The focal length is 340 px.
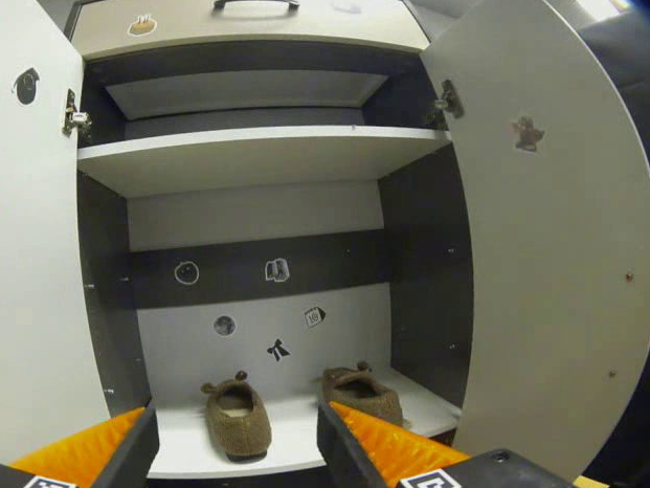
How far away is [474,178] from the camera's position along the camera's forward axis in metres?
0.396

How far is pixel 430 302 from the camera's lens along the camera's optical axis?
0.525 meters

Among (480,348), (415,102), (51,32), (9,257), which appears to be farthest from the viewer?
(415,102)

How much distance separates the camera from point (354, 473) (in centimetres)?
8.8

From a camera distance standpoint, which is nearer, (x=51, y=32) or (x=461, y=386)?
(x=51, y=32)

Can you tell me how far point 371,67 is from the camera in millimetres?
486

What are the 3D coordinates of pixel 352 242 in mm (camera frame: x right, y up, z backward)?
(54, 4, -656)

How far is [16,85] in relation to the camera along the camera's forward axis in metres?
0.151

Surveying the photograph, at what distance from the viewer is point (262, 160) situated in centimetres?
46.0

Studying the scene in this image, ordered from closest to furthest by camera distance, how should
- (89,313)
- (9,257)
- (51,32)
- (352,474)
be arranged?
(352,474)
(9,257)
(51,32)
(89,313)

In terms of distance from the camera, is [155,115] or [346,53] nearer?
[346,53]

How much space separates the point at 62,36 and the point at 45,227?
0.261m

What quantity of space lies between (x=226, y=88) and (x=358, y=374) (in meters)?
0.573

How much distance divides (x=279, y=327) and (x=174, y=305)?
0.653 feet

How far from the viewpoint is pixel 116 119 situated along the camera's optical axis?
457mm

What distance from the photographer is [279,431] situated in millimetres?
414

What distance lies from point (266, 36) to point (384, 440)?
0.476 m

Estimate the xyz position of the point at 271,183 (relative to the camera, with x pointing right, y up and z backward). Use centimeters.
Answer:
(-9.5, 12.6, -60.2)

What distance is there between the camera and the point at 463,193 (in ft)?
1.406

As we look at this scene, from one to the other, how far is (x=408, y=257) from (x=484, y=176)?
24.9 cm

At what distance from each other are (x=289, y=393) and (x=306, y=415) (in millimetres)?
98

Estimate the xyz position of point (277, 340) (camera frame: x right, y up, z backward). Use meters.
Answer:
(-0.081, -0.203, -0.591)

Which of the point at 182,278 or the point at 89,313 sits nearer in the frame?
the point at 89,313
